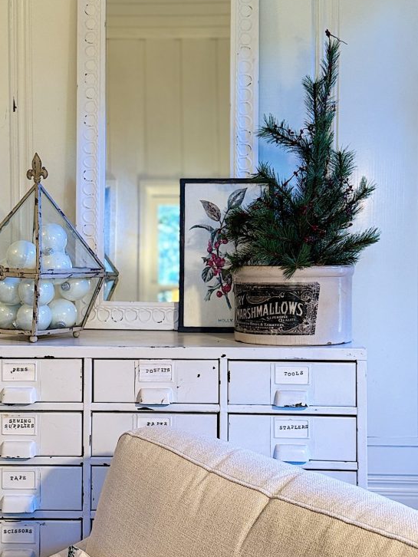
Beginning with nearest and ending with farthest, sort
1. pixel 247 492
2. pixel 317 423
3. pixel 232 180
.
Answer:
pixel 247 492
pixel 317 423
pixel 232 180

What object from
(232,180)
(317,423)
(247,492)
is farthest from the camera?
(232,180)

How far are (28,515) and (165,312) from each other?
0.67 metres

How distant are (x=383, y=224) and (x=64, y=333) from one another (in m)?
0.97

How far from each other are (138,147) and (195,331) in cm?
55

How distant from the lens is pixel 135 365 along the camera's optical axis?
149 centimetres

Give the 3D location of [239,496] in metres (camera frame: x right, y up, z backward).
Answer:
(0.04, -0.29, -0.88)

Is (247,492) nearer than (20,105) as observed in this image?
Yes

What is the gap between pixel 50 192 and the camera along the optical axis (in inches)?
77.5

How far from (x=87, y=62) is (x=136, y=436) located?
1223 millimetres

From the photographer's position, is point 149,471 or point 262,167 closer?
point 149,471

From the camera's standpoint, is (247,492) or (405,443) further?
(405,443)

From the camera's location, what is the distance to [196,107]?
1.92 meters

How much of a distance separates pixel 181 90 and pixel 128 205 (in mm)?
361

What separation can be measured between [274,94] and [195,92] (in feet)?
0.78

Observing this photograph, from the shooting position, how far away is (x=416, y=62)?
6.52ft

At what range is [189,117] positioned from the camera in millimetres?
1920

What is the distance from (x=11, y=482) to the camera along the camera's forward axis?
146cm

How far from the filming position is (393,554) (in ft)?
2.26

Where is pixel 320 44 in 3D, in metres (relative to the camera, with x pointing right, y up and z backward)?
(0.32, 0.68, -1.98)

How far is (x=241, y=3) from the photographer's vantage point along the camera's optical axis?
6.30 feet

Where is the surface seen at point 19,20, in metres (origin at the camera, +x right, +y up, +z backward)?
(-0.56, 0.76, -1.99)

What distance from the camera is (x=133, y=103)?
6.30ft
